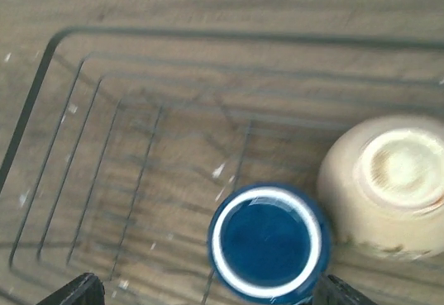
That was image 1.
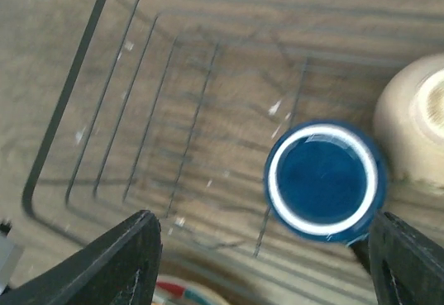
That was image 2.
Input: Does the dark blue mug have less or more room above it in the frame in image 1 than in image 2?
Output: More
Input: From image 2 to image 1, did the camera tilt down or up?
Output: Up
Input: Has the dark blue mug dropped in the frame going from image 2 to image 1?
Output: Yes
